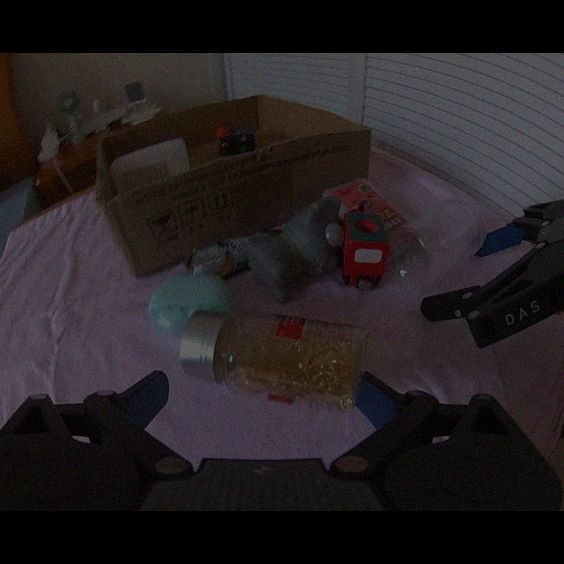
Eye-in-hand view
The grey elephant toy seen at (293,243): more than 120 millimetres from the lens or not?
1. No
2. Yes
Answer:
2.
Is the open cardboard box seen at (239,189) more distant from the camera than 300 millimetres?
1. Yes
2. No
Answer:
2.
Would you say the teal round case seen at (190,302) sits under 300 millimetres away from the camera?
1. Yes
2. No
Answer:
1.
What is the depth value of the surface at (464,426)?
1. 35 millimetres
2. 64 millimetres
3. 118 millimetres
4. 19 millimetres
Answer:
2.
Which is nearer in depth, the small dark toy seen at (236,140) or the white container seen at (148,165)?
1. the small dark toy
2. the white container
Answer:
2.
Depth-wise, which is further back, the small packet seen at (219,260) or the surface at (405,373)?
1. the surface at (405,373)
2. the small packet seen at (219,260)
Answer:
2.
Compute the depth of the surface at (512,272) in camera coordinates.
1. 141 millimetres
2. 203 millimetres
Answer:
1.
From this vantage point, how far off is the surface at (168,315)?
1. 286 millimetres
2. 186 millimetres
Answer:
2.
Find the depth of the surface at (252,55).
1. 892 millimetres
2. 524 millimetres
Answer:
1.
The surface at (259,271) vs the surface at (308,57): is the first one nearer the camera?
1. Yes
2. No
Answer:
1.
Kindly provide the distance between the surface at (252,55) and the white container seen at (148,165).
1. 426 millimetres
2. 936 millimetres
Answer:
2.
